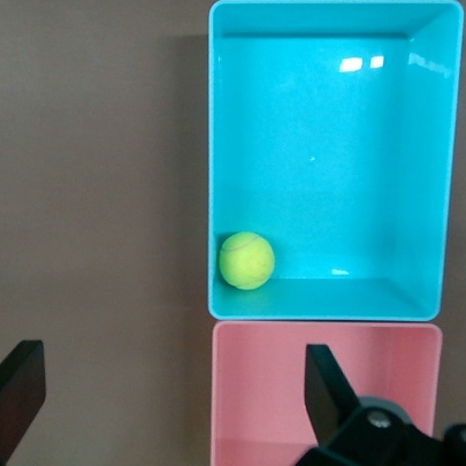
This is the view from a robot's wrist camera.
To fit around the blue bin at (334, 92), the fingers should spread 26.2cm.
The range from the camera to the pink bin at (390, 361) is 57.9cm.
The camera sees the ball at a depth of 50.6cm.
